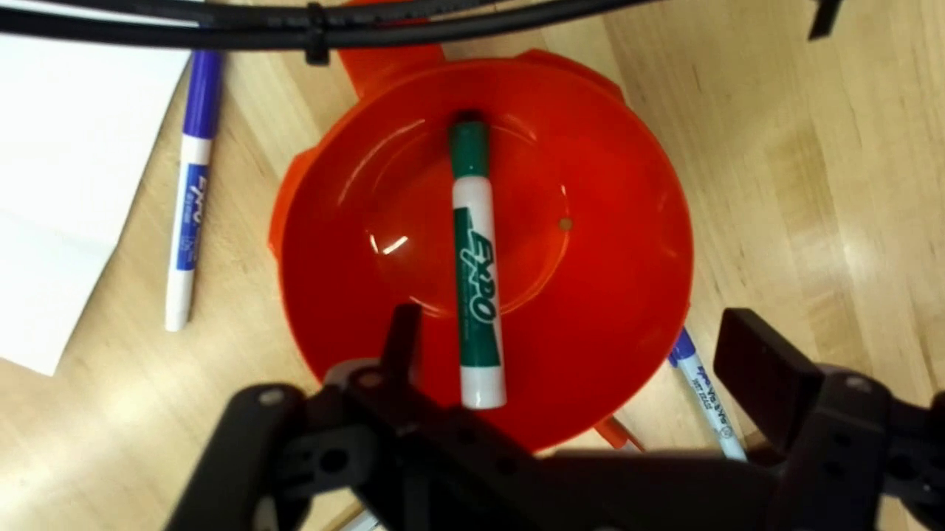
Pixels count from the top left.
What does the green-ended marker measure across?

0.6 in.

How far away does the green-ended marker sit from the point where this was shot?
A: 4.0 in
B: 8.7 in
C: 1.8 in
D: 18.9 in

B

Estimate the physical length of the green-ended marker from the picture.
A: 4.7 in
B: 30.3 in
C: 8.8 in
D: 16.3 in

A

